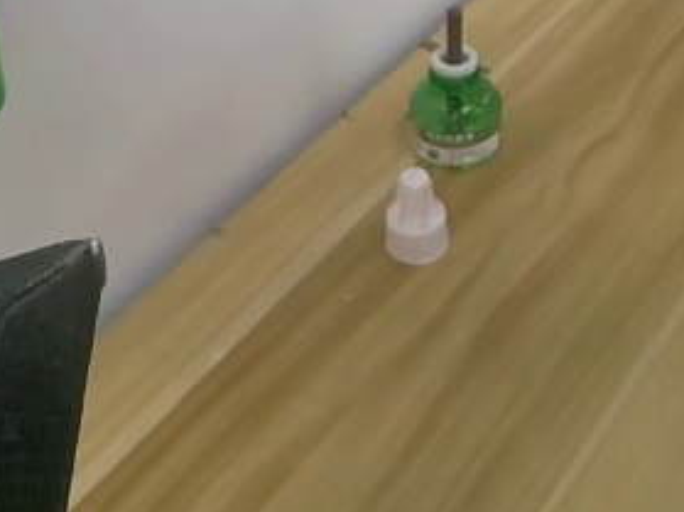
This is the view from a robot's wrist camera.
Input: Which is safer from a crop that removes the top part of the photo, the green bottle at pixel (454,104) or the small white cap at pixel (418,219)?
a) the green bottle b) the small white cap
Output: b
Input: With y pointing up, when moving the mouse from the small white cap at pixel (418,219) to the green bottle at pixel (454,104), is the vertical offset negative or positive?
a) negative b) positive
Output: b
